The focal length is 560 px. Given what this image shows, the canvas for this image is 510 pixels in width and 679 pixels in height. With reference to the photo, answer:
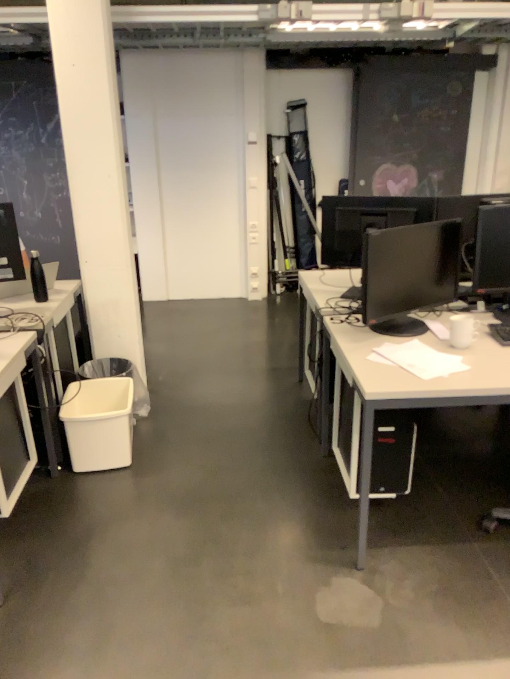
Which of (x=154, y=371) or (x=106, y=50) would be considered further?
(x=154, y=371)

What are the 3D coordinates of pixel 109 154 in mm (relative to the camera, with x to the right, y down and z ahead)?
(-760, -936, 2949)

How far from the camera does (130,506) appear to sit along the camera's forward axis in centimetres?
244

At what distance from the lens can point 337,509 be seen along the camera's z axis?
2.40 m

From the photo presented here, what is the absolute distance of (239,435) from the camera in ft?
9.88

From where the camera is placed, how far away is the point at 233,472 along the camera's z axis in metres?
2.68

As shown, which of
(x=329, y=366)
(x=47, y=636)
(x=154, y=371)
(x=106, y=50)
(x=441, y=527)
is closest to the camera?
(x=47, y=636)

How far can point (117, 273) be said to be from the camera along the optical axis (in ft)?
10.4

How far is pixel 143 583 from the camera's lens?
6.64 feet

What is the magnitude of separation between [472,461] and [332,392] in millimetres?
817

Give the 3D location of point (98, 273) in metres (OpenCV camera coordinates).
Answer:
(-0.87, -0.33, 3.14)

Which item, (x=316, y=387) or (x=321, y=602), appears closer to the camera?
(x=321, y=602)

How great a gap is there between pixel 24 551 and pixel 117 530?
1.16 ft

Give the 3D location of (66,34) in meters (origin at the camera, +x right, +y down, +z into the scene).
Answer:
(-0.91, -1.45, 2.73)

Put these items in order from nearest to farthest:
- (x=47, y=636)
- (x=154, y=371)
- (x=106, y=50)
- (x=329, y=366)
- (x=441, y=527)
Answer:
1. (x=47, y=636)
2. (x=441, y=527)
3. (x=329, y=366)
4. (x=106, y=50)
5. (x=154, y=371)

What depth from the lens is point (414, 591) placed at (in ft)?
6.48

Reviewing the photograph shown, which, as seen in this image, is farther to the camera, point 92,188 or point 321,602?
point 92,188

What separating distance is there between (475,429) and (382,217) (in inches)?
47.8

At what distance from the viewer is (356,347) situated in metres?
2.17

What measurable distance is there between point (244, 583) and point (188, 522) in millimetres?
412

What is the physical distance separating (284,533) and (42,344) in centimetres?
136

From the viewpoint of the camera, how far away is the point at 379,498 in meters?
2.38

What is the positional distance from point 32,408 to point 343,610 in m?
1.46
